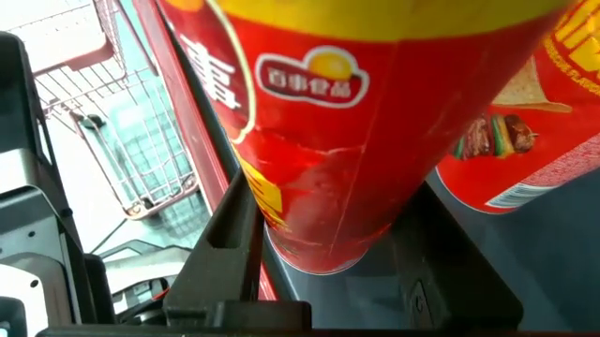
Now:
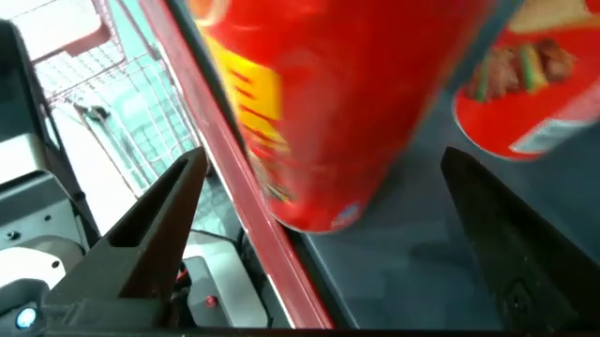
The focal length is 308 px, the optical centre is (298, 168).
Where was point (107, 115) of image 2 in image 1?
[102, 124]
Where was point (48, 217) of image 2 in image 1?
[32, 233]
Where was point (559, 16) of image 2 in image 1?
[522, 97]
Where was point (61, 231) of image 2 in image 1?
[43, 249]
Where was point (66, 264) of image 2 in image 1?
[45, 283]
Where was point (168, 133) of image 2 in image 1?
[162, 147]
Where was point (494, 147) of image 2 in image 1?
[470, 200]
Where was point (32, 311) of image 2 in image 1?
[4, 330]
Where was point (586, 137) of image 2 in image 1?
[555, 195]
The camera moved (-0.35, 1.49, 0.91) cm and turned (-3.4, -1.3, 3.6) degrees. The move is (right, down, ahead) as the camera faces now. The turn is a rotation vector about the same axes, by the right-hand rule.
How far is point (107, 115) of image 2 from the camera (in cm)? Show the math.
In image 1: (102, 124)
Lens distortion: small
Corrected for the turn = (102, 124) rotated by (3.4, 1.3, -3.6) degrees = (107, 118)
Parallax in y = 118 − 115 = 3 px, too small to triangulate
Depth ≈ 120.6 cm
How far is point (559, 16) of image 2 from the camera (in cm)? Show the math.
In image 1: (522, 97)
Lens distortion: small
Corrected for the turn = (522, 97) rotated by (3.4, 1.3, -3.6) degrees = (531, 61)
Parallax in y = 61 − 16 = 45 px
Pixels from centre = 61 − 168 = -107 px
Depth = (focal length × move down − pixels from centre × move ahead) / parallax = (308 × 1.49 − (-107) × 0.91) / 45 = (458.92 − (-97.37)) / 45 = 556.29 / 45 = 12.4 cm
